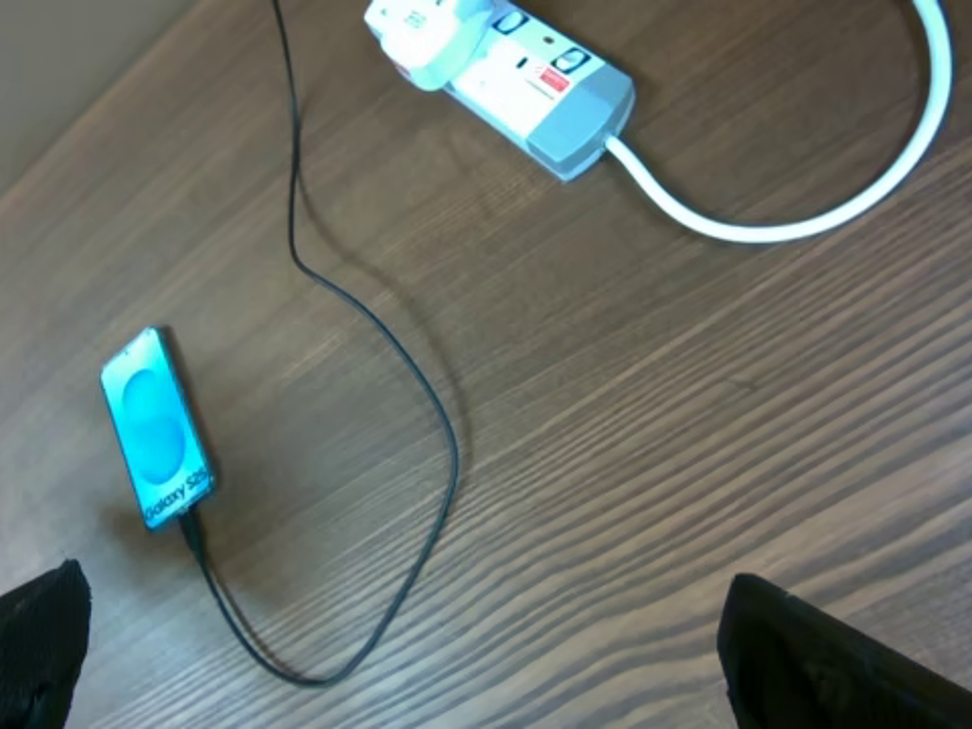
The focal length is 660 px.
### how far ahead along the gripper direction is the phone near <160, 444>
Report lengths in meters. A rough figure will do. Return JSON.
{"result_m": 0.34}

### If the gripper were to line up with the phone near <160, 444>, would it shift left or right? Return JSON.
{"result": "left"}

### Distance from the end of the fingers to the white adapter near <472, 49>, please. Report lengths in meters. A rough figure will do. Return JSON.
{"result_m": 0.40}

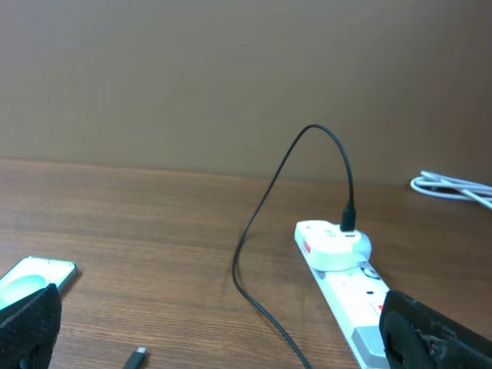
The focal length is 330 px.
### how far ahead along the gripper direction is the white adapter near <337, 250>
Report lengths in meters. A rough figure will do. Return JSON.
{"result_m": 0.22}

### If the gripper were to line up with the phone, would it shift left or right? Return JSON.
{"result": "left"}

